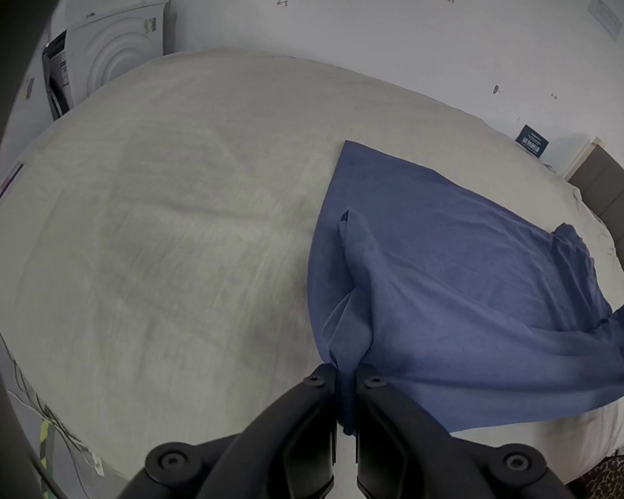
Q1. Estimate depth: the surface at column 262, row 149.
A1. Close to 29.6 cm.

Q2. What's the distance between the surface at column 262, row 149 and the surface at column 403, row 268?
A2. About 23.1 cm, straight-line.

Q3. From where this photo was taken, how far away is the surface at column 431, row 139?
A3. Roughly 42.2 cm.

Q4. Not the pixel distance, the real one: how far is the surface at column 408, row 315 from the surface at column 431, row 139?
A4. They're about 41.9 cm apart.

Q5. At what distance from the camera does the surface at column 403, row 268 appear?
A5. 20.8 cm, roughly.

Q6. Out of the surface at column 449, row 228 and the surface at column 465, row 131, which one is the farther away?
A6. The surface at column 465, row 131 sits farther back.

